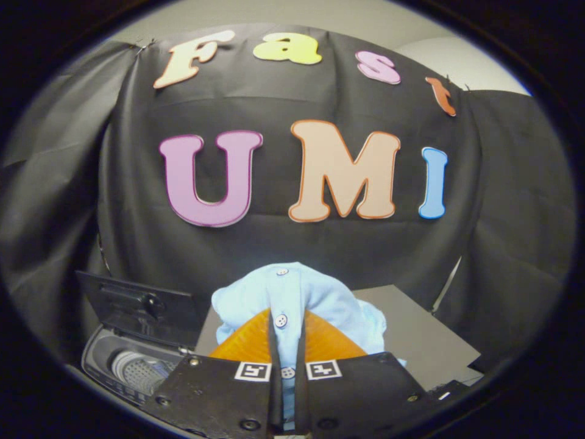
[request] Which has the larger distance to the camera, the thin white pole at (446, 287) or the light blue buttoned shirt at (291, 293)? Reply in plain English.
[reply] Comparing the thin white pole at (446, 287) with the light blue buttoned shirt at (291, 293), the object at greater depth is the thin white pole.
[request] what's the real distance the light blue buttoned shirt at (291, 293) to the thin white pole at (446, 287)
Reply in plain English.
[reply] The estimated distance from the thin white pole at (446, 287) to the light blue buttoned shirt at (291, 293) is 39.5 in.
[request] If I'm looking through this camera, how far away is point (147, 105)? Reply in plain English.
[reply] From the lens, point (147, 105) is about 15.5 in away.
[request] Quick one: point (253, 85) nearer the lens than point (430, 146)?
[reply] yep
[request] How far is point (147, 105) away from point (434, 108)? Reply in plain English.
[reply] As the crow flies, point (147, 105) to point (434, 108) is 39.8 in.
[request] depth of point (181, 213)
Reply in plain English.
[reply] Point (181, 213) lies at roughly 20.3 in from the camera.
